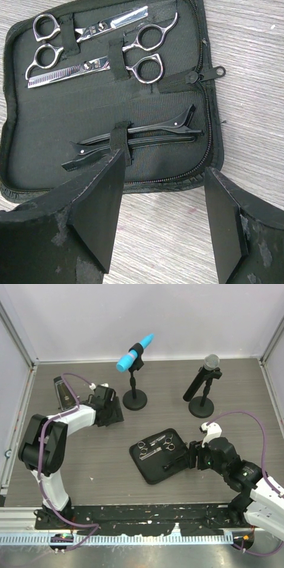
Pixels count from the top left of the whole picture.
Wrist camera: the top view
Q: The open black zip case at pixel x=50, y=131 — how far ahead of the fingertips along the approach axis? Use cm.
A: Approximately 9.0cm
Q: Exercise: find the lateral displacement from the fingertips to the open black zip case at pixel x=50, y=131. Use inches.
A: Left: 4.5in
